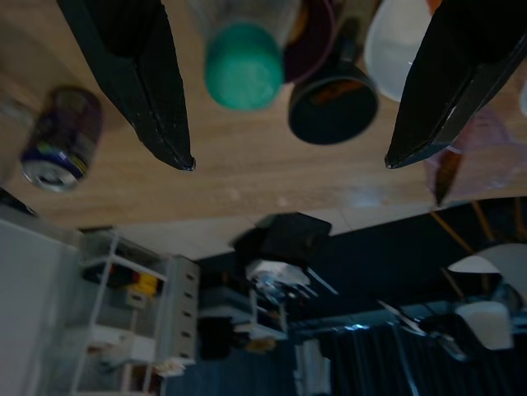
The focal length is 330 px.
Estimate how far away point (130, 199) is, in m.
0.622
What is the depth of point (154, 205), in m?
0.640
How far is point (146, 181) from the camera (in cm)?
57.3
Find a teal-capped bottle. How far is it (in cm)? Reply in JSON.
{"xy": [244, 66], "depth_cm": 12.4}
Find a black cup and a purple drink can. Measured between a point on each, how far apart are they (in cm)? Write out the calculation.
Black cup: pixel (333, 102), depth ≈ 37.4 cm
Purple drink can: pixel (62, 135), depth ≈ 36.9 cm
Offset across the image ≈ 31.1 cm
Depth offset = 37.4 - 36.9 = 0.5 cm
Straight-line distance = √(offset across the image² + depth offset²) = √(31.1² + 0.5²) = 31.1 cm
